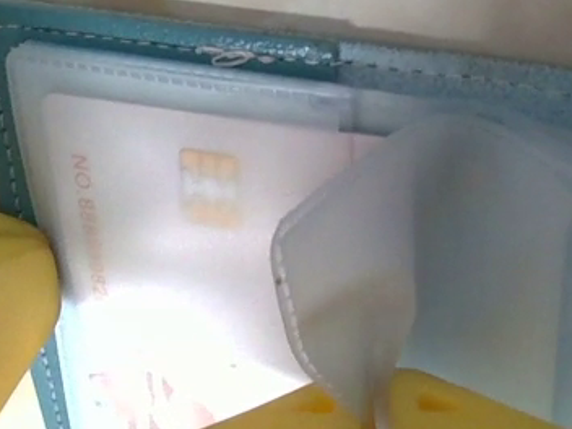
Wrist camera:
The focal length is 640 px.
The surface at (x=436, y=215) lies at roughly 8.4cm from the camera.
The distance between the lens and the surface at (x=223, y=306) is 10.4cm.
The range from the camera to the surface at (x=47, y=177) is 10.5cm.
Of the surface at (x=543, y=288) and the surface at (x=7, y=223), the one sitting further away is the surface at (x=7, y=223).
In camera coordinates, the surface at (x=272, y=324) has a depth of 10.2cm.
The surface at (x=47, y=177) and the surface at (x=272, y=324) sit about 4.2cm from each other.
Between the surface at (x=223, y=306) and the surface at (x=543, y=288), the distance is 4.9cm.
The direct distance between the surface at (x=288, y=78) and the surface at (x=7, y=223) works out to 5.4cm.
